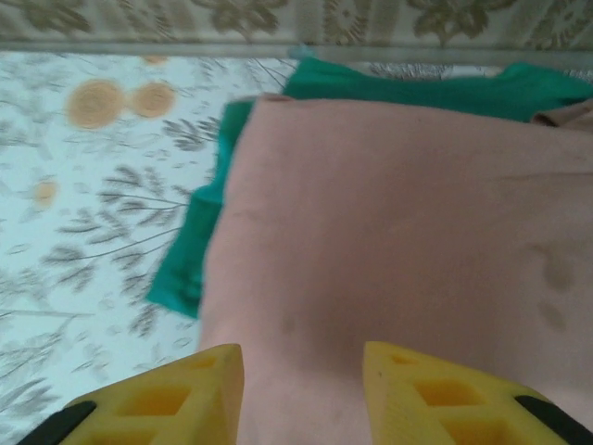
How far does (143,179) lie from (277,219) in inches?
4.86

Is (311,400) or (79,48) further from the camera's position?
(79,48)

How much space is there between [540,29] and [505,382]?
261 mm

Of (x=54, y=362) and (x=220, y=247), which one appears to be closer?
(x=220, y=247)

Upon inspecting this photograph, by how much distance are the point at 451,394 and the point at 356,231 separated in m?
0.072

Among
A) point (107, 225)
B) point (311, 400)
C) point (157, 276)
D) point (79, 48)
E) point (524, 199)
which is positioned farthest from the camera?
point (79, 48)

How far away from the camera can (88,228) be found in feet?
0.715

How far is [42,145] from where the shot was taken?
0.236m

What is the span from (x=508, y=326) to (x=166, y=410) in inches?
4.15

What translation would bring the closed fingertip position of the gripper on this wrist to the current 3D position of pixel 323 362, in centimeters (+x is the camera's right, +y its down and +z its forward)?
(0.7, 1.0, 2.3)

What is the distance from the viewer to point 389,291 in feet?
0.411

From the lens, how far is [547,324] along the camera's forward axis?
0.117 m

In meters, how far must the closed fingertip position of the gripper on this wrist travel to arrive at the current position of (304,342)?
0.028

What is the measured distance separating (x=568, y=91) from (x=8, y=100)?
1.186 ft

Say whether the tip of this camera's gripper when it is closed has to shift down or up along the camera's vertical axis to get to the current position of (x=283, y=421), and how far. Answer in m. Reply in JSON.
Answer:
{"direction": "down", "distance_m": 0.028}

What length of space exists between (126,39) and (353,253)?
0.840 ft

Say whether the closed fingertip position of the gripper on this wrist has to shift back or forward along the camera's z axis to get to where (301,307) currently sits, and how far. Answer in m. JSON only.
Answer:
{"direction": "forward", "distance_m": 0.033}

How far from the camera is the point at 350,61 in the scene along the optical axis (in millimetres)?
254

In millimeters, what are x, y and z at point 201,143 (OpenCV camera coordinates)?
(-62, -50, 230)

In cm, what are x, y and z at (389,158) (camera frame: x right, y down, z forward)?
(3.7, -2.6, 14.8)

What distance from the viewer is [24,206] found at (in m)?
0.224

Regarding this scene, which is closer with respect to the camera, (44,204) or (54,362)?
(54,362)

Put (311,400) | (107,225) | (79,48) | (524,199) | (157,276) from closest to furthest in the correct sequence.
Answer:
(311,400) → (524,199) → (157,276) → (107,225) → (79,48)

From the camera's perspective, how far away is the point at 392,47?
25.9 cm

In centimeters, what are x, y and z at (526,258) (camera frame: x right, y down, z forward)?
(8.0, 1.3, 12.7)

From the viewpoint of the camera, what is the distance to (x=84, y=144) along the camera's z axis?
0.235 meters

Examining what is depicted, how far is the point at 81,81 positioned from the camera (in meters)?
0.249
